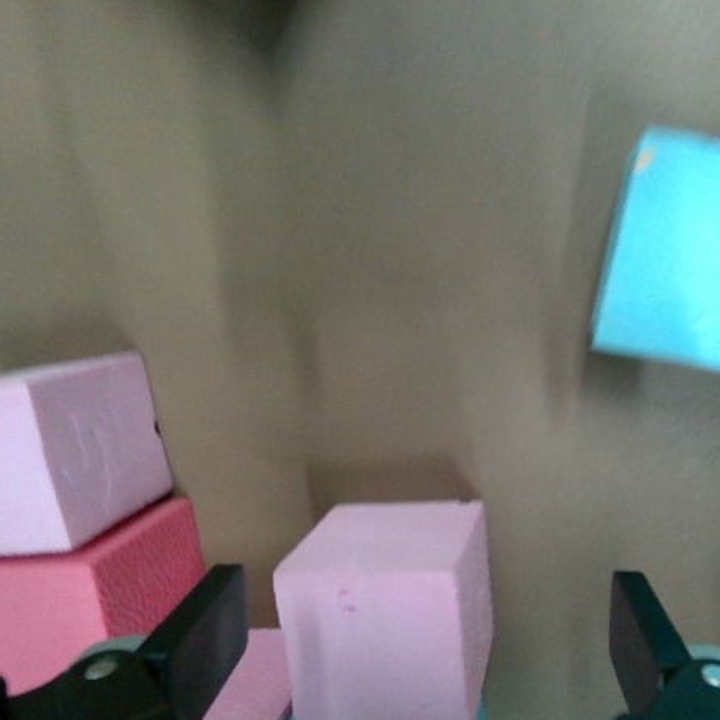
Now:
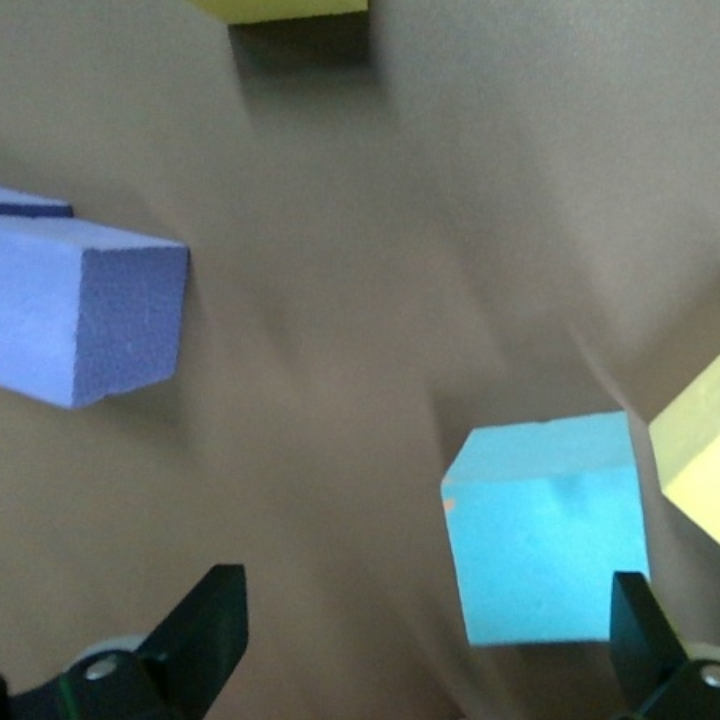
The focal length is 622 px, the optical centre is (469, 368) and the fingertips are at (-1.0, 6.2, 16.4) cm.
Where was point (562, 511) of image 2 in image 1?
out of view
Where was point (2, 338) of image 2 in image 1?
out of view
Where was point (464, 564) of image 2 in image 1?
[631, 241]
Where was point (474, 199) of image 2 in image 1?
out of view
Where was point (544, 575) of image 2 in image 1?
[719, 284]
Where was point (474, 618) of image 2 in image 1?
[611, 312]
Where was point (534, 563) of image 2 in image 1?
[712, 268]
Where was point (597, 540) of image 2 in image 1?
out of view
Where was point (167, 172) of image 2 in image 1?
out of view
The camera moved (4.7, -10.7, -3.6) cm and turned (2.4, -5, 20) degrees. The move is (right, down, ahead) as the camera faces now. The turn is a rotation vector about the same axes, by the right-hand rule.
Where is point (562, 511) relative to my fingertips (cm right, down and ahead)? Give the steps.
In image 1: out of view, so can't triangulate
Depth by eye ~ 19.3 cm
Right of the camera = (x - centre x) * depth / focal length = (562 - 469) * 19.3 / 622 = 2.9 cm
Down from the camera = (y - centre y) * depth / focal length = (511 - 368) * 19.3 / 622 = 4.4 cm
From the fingertips = (right, down, depth) - fingertips = (2.9, 4.4, 19.3) - (-1.0, 6.2, 16.4) = (3.9, -1.8, 2.9) cm
Between the fingers? no
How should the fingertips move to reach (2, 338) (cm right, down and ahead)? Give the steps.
In image 1: out of view, so can't triangulate
Depth by eye ~ 22.2 cm
Right of the camera ~ -16.9 cm
Down from the camera ~ -1.1 cm
From the fingertips = (right, down, depth) - fingertips = (-16.9, -1.1, 22.2) - (-1.0, 6.2, 16.4) = (-15.9, -7.3, 5.8) cm
Between the fingers? no
